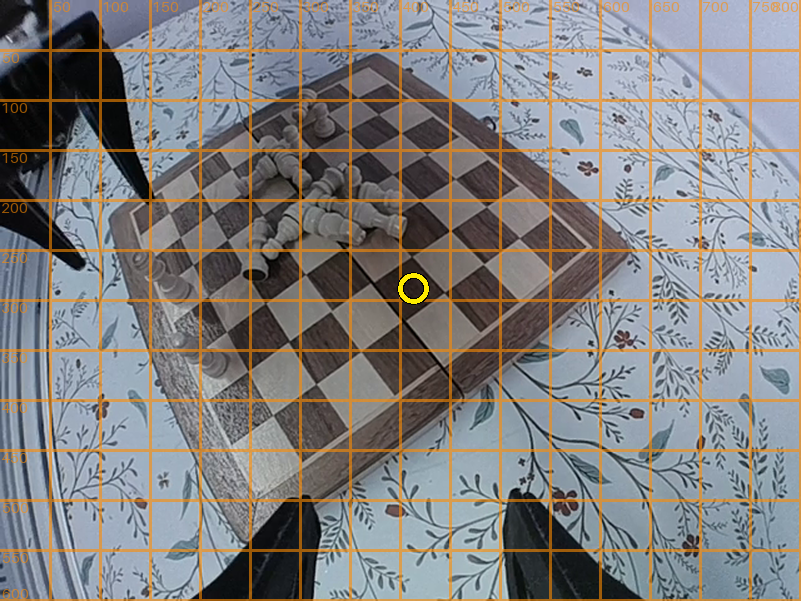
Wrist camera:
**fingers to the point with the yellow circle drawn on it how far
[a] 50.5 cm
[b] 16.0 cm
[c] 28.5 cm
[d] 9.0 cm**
[b] 16.0 cm

